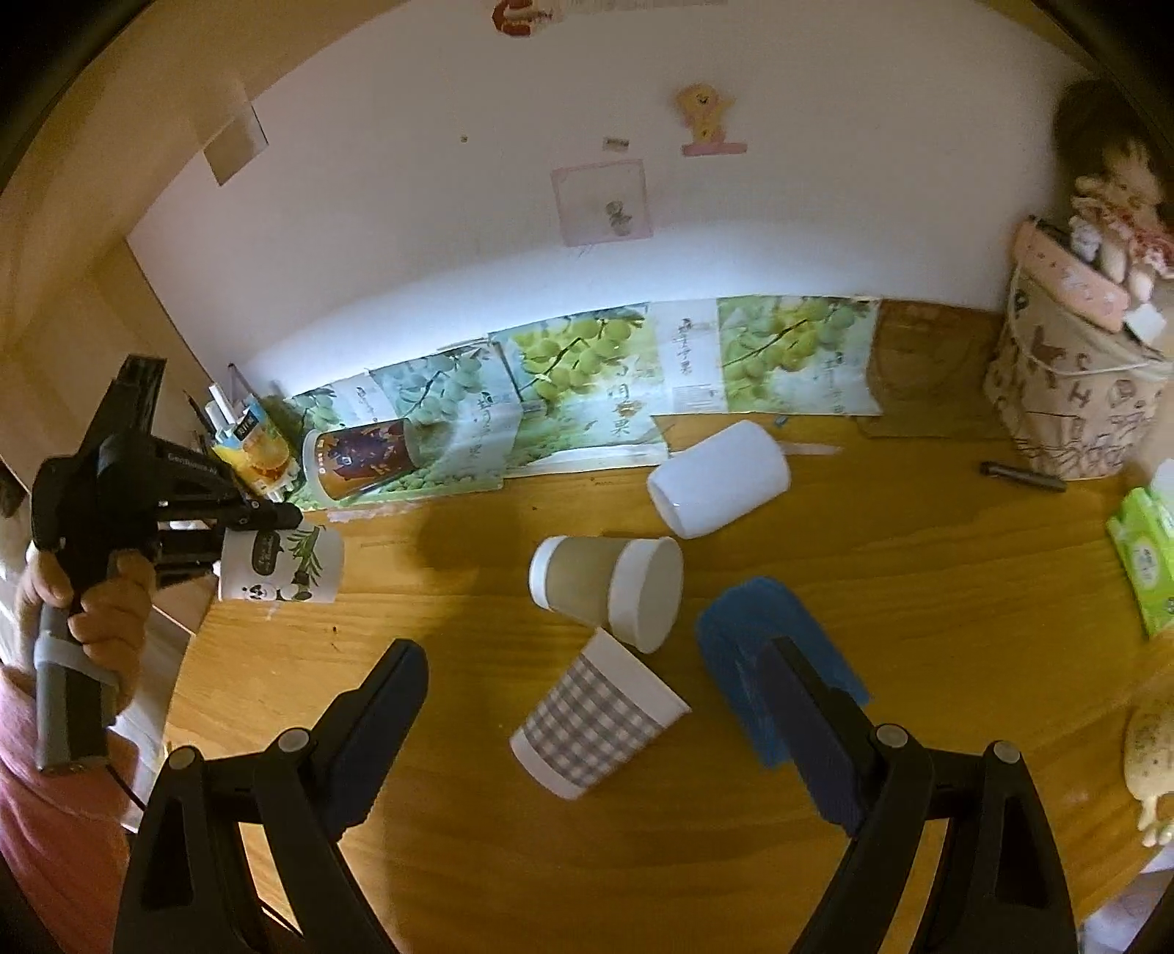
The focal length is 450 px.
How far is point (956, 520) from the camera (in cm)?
28.8
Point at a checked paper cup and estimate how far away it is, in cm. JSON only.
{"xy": [599, 716], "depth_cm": 21.6}
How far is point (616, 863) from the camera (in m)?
0.213
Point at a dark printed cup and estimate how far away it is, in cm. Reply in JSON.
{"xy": [364, 456], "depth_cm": 39.8}
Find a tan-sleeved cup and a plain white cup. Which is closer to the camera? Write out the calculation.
Tan-sleeved cup: at (606, 588), depth ≈ 26.3 cm
Plain white cup: at (720, 478), depth ≈ 30.7 cm
Depths: 26.3 < 30.7
Closer: tan-sleeved cup
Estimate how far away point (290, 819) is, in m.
0.048
